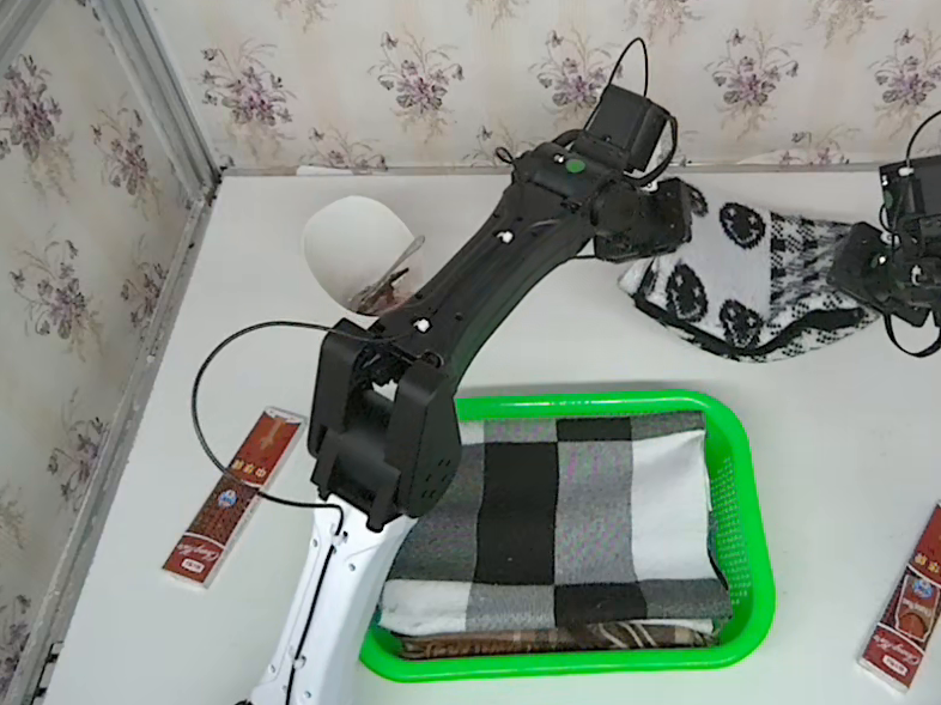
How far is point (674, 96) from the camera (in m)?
1.19
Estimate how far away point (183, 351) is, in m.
1.06
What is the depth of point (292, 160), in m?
1.25
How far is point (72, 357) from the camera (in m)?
0.98
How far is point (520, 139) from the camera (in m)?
1.24
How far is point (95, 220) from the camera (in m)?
1.04
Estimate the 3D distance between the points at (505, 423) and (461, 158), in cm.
48.7
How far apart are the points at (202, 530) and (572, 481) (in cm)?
38.0
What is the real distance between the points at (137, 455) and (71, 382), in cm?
11.1
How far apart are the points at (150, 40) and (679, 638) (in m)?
0.92
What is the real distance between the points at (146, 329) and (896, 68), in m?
1.03
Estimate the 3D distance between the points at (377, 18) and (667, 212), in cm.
48.9
